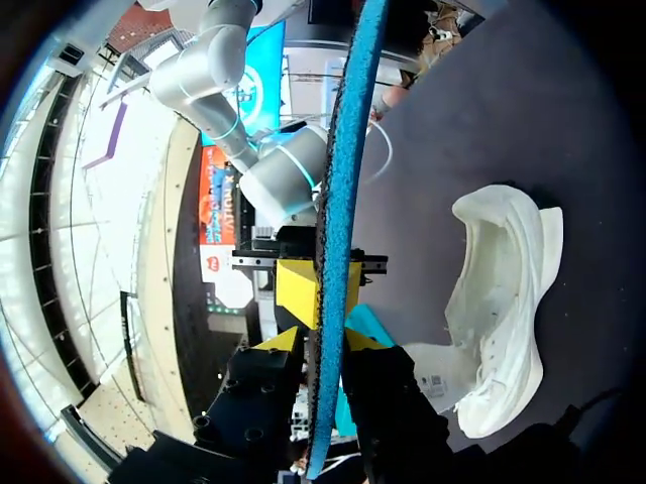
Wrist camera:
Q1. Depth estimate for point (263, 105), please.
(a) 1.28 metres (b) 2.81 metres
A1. a

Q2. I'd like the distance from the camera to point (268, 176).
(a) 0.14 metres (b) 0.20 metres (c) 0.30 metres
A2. c

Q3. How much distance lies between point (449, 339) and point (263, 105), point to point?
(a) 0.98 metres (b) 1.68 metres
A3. b

